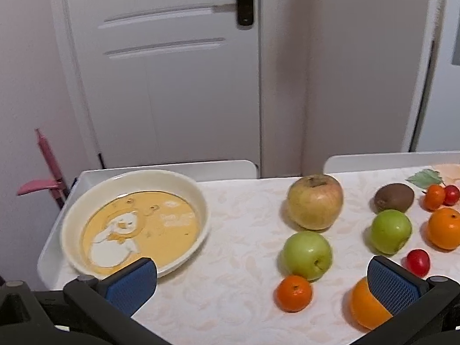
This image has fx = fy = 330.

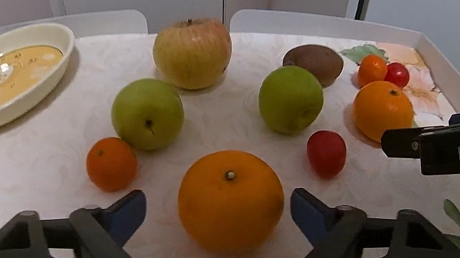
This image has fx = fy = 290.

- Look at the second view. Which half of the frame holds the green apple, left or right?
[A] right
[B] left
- B
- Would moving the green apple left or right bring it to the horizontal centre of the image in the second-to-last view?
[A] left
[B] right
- A
